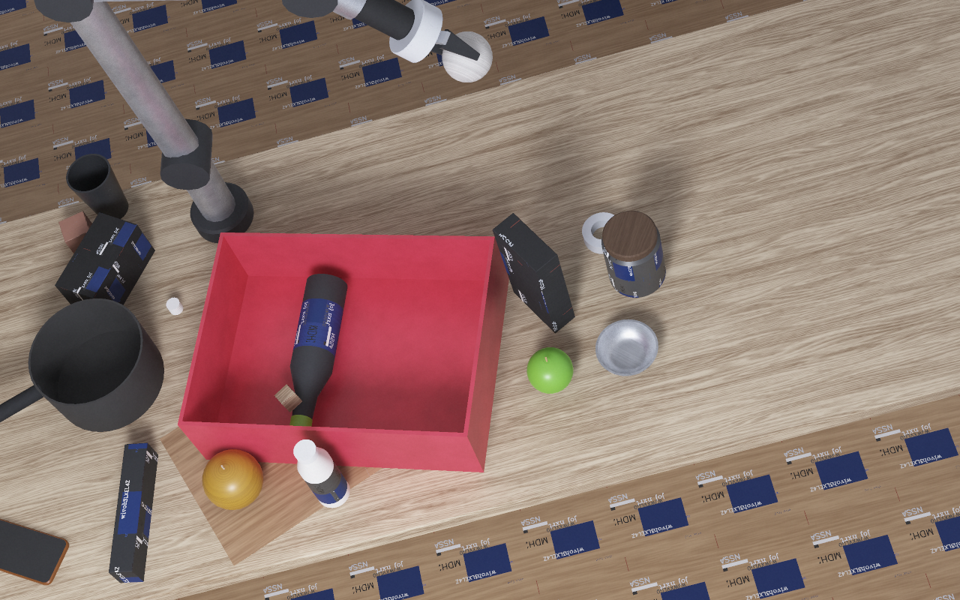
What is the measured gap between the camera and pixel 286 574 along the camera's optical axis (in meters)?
3.184

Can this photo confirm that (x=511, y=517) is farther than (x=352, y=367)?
Yes

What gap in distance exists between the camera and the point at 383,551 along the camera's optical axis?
317.0 cm

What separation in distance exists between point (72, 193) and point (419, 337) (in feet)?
5.261

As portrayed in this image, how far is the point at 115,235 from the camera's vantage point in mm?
2458

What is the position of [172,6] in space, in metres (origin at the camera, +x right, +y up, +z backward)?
(-0.726, 0.692, -3.926)

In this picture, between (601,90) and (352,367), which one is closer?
(352,367)

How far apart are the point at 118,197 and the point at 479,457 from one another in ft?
2.389

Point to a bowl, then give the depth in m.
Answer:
(626,347), 2.302 m

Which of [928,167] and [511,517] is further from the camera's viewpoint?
[511,517]

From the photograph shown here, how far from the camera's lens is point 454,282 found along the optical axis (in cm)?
240.3

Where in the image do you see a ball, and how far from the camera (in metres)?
(468,65), 2.165 metres

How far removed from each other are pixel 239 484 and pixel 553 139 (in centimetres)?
70.1

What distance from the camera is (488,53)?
2.176 m

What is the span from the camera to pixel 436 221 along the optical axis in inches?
96.93

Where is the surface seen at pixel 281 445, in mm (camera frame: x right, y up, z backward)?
(-269, -198, -2260)

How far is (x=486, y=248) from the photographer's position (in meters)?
2.311

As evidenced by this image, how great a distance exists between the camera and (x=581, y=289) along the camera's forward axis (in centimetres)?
236.3

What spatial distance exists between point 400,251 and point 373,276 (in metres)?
0.094
